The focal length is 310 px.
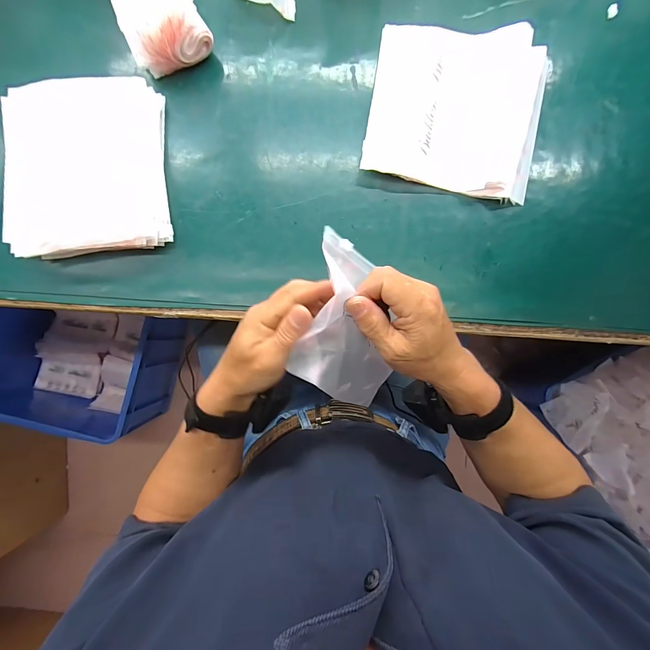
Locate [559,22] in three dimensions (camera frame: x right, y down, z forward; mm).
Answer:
(299, -386, 398)

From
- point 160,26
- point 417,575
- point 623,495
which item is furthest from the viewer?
point 623,495

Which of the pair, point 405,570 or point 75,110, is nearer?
point 405,570

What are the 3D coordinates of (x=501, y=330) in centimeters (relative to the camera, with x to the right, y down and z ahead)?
(21.3, 0.7, 37.8)

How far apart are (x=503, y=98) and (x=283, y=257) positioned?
13.07 inches

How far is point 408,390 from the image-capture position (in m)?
0.348

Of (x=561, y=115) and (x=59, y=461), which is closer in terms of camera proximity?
(x=561, y=115)

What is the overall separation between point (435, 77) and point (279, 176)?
228mm

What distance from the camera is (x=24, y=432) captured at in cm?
90.2

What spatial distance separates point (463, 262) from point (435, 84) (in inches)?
8.76

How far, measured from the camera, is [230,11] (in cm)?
39.2

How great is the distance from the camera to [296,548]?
22.0 cm

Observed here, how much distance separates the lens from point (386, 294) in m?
0.256

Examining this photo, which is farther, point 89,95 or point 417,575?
point 89,95

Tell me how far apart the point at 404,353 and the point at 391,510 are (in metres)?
0.122

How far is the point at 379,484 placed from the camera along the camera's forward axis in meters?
0.273

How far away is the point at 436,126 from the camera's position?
37.9 cm

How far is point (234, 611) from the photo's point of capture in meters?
0.188

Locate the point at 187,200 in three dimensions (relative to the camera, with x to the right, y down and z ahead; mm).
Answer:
(-168, -151, 379)

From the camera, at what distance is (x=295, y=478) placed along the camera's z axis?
29.8cm

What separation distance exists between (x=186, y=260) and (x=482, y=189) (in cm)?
36.3

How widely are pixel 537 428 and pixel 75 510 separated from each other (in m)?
1.448

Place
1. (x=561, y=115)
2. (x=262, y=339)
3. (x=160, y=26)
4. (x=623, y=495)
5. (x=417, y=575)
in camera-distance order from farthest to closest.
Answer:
(x=623, y=495) > (x=561, y=115) > (x=160, y=26) > (x=262, y=339) > (x=417, y=575)
